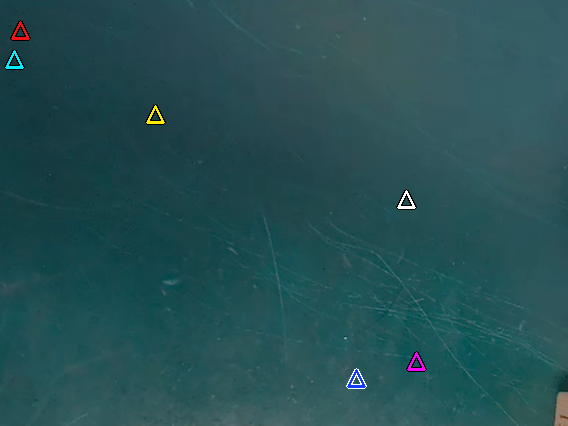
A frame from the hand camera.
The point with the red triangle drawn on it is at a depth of 0.191m.
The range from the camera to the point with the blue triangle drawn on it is 0.195m.
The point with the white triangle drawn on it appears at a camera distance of 0.207m.
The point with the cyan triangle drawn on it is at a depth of 0.189m.
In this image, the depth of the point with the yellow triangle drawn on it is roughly 0.194m.
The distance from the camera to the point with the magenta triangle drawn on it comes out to 0.200m.
